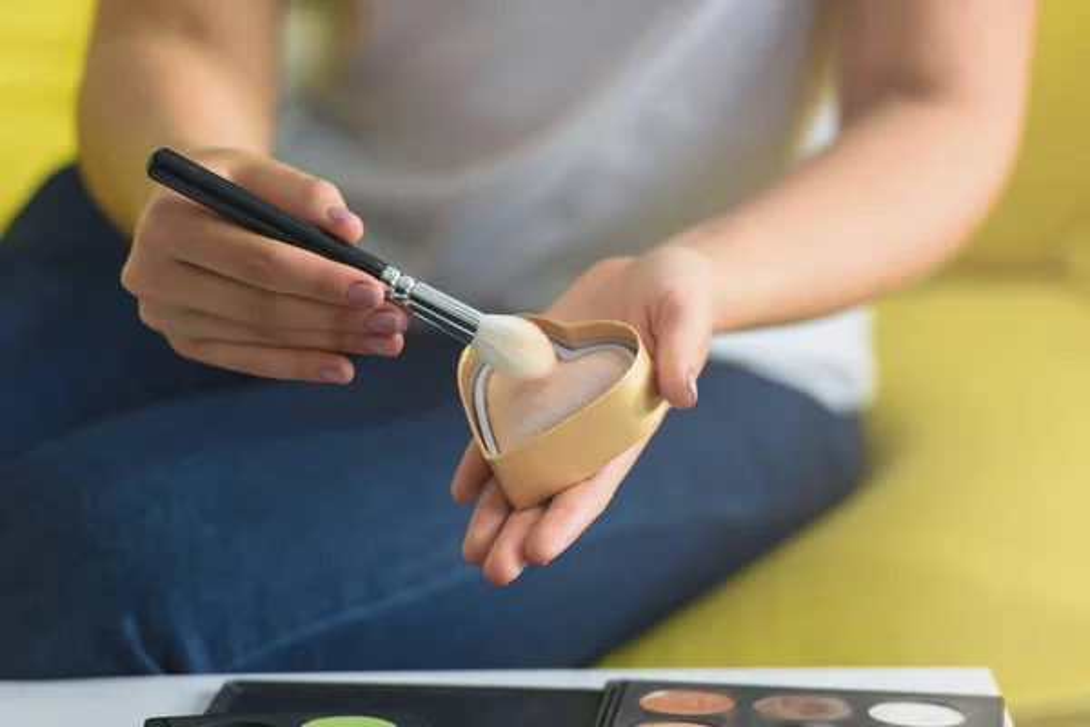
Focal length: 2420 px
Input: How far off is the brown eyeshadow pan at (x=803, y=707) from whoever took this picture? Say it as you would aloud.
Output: thirty-two inches
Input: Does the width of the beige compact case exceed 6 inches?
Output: no
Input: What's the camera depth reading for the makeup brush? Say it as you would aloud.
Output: thirty-two inches
